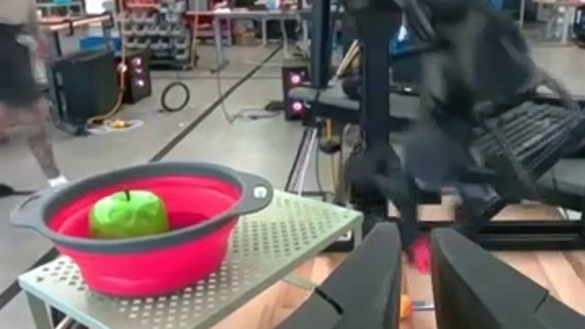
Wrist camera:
Compare the depth of point [5, 313] and point [0, 167]; which is closer to the camera?
Point [5, 313]

Please report the distance between the lens and point [278, 243]. (in centimetres)
51 centimetres

Could you estimate how far point [218, 200] is from the camera, in centimetres?
52 centimetres

How far away from the viewer does point [211, 112] sit, in centimetres?
353 centimetres

i need the depth for point [237, 40]
(in centimetres)
443 centimetres

Point [278, 243] is how far from point [211, 112], in centimetres?
309 centimetres

